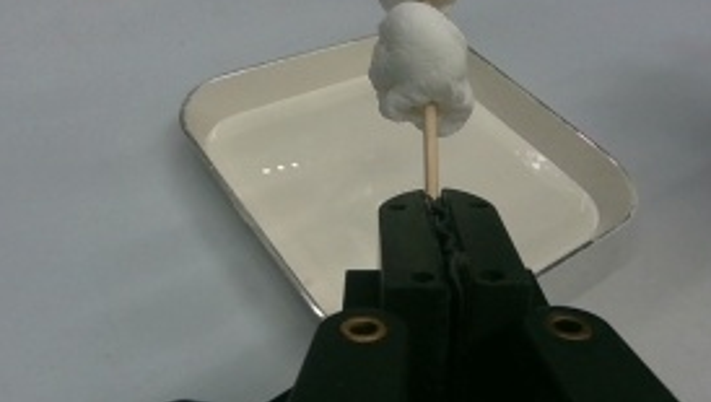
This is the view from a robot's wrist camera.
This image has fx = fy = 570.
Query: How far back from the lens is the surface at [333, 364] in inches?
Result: 2.5
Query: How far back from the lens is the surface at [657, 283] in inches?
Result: 8.6
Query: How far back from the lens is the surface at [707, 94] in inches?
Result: 12.6
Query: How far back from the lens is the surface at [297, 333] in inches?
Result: 7.4
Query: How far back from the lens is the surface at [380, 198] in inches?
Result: 9.1
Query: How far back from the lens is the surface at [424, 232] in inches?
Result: 3.6
